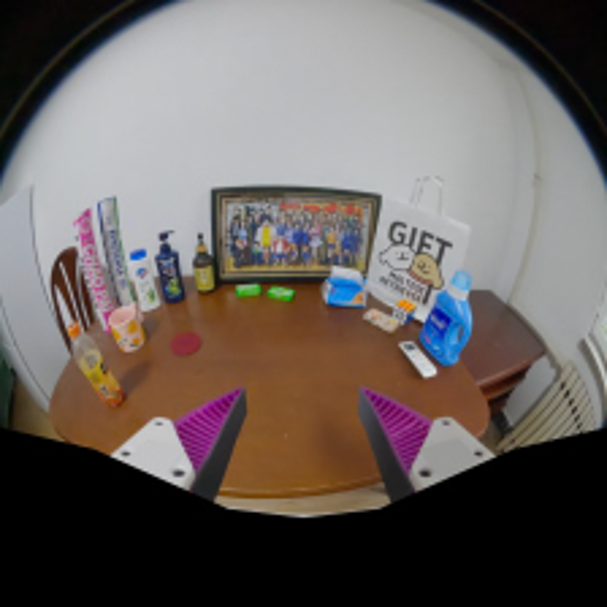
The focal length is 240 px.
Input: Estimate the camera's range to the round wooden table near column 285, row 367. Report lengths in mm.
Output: About 536 mm from the camera.
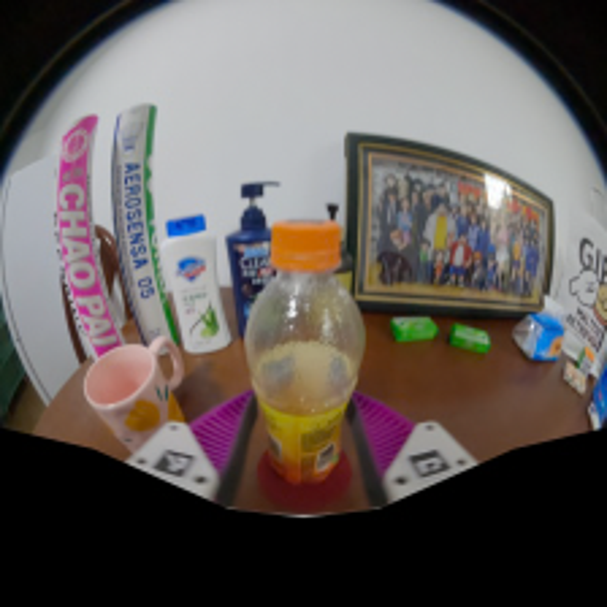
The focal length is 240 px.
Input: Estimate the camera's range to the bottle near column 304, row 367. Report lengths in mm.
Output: About 93 mm from the camera.
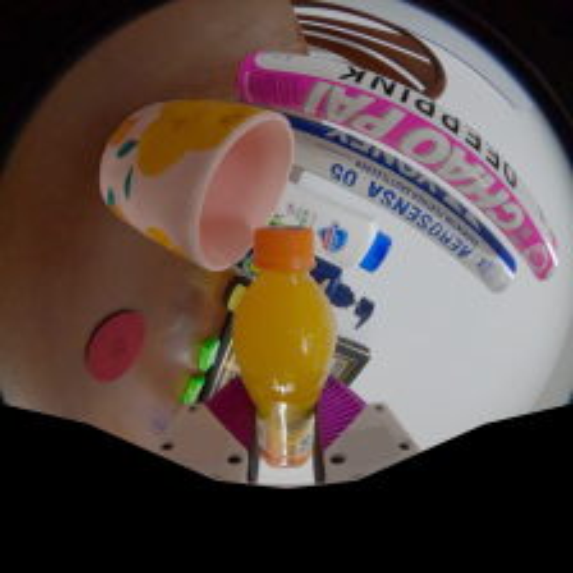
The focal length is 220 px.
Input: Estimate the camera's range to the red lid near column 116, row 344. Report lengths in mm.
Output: About 172 mm from the camera.
